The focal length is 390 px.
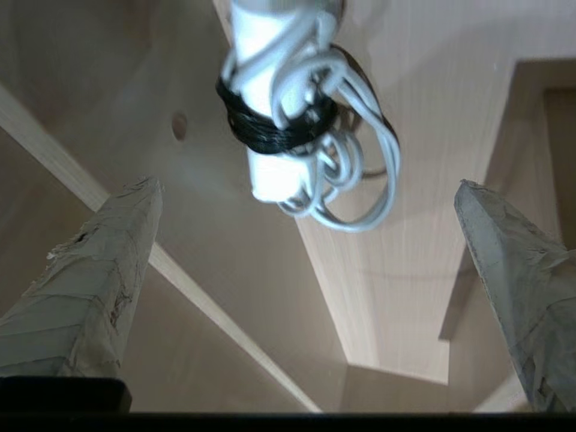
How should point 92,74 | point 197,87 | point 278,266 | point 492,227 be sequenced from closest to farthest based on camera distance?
point 492,227, point 92,74, point 197,87, point 278,266

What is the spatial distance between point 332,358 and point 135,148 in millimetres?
514

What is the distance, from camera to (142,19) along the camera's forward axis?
6.53 inches

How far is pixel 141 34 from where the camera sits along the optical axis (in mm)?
166

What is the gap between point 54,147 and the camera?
13.6 cm

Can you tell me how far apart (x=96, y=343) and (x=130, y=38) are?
0.443 feet

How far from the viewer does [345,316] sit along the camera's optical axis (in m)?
0.535

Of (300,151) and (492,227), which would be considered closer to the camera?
(492,227)

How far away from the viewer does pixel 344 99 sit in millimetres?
218

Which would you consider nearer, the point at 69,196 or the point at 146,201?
the point at 146,201

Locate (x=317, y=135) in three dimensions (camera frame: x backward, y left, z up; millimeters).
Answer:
(-192, -14, 40)

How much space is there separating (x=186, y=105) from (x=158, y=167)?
0.038 m

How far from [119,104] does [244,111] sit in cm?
5.5

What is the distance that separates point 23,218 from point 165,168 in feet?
0.218

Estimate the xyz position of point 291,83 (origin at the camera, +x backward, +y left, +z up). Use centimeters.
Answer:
(-16.8, -0.1, 5.8)

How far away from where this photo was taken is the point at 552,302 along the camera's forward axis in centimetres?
7.8

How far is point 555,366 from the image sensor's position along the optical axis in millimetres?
77

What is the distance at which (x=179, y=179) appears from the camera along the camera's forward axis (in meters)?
0.198

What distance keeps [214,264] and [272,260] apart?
0.302 feet

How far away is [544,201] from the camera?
180 millimetres

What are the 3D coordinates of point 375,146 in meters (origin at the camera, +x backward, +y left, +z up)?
(-0.253, -0.057, 0.045)

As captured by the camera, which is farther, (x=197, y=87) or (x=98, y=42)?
(x=197, y=87)

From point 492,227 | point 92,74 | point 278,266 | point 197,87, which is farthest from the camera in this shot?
point 278,266
